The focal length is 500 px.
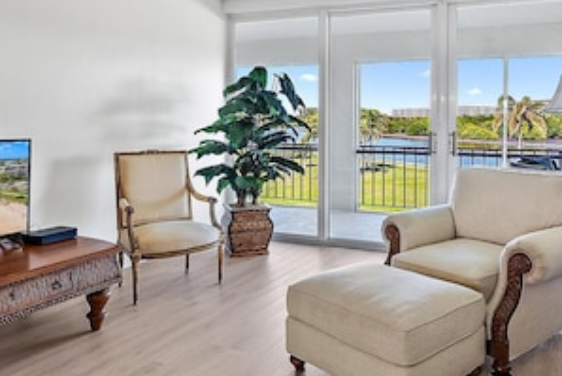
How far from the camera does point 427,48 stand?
4517 millimetres

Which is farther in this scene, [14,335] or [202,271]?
[202,271]

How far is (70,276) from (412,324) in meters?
1.86

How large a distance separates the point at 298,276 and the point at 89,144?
72.7 inches

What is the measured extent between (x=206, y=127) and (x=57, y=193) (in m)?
1.33

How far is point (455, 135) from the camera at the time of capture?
13.6ft

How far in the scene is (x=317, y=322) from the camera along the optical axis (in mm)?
2243

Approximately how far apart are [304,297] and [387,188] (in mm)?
3329

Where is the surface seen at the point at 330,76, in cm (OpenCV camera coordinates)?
(51, -110, 481)

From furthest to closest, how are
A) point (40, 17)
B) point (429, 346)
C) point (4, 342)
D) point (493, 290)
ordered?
point (40, 17) → point (4, 342) → point (493, 290) → point (429, 346)

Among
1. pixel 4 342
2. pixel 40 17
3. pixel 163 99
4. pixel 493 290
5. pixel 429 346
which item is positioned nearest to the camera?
pixel 429 346

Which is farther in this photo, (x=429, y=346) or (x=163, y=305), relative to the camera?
(x=163, y=305)

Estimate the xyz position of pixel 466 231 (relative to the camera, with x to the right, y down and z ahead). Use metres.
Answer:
(1.11, 0.25, 2.88)

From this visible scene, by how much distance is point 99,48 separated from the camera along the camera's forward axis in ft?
13.1

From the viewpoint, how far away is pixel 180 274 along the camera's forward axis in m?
4.06

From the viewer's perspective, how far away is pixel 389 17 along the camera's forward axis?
4.52 metres

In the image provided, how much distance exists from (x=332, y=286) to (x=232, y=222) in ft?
7.75

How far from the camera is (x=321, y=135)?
4.77m

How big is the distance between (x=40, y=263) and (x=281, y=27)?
3406mm

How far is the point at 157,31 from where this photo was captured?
4.43 meters

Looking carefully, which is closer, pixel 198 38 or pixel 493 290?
pixel 493 290

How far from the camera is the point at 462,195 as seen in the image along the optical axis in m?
2.94

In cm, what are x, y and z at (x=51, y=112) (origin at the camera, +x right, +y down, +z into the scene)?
(-153, -55, 374)
